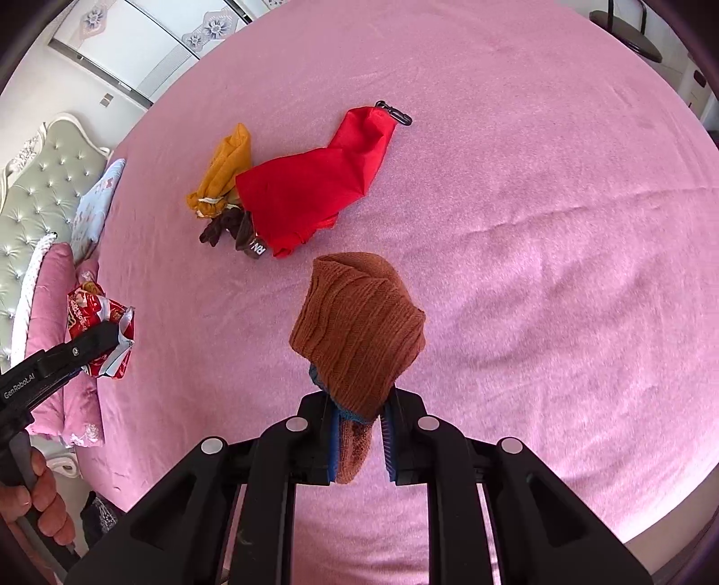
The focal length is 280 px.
> Please report the distance between the lens and the rust-brown knitted sock seen at (360,338). Use mm. Digits only.
86
> is the spot at (575,232) behind the spot at (454,442) depth-wise
yes
> Can you measure the spot at (284,326) to the rust-brown knitted sock seen at (360,338) in mm? Digits only.
201
> Can you tell if the spot at (284,326) is closer to the camera than the spot at (166,469)?
yes
> Depth-wise, the spot at (586,309) or the spot at (319,447): which comes first?
spot at (319,447)
> In the actual world, the spot at (166,469) is how far from the spot at (586,309) in mm? Digits only.
607
> Need depth of the spot at (434,203) from the camera. Use mm. Digits only.
232
> What's the distance between the spot at (434,203) and the spot at (319,447) in mm? Digits only.
223
